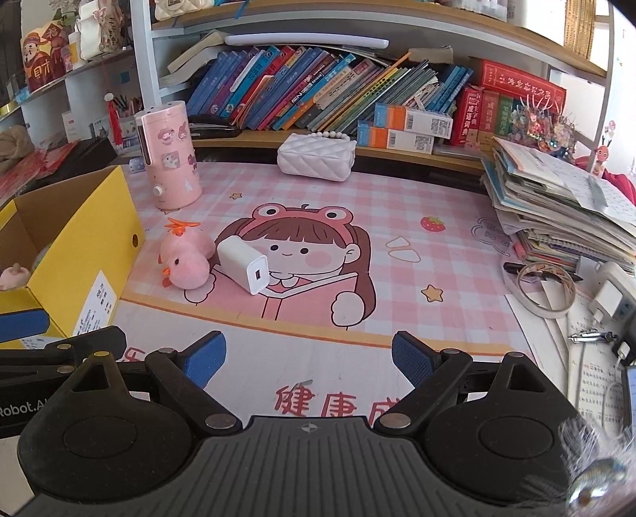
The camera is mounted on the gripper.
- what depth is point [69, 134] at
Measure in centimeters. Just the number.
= 70.8
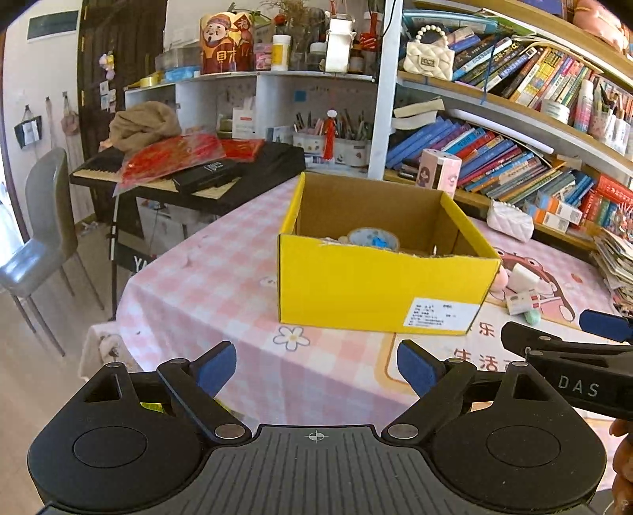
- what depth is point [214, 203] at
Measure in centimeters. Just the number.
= 62.2
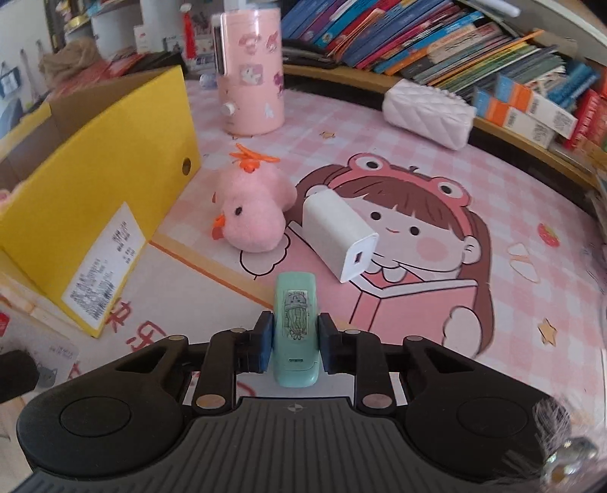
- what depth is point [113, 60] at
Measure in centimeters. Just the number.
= 60.5
